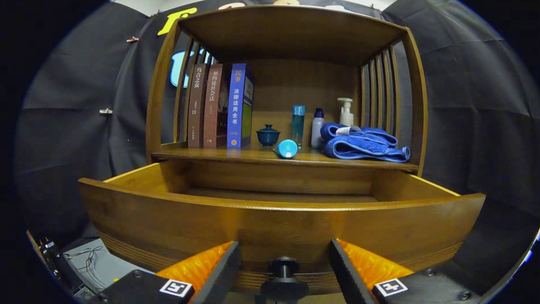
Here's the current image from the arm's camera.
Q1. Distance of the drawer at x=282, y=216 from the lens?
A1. Approximately 13.3 centimeters.

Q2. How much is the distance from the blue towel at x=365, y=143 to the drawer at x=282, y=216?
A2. Approximately 26.6 centimeters.

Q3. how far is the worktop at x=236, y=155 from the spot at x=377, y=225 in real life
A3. Approximately 25.8 centimeters.

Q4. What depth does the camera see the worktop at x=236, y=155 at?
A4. Approximately 32.8 centimeters.

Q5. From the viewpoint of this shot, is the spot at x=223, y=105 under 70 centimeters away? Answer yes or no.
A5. Yes.

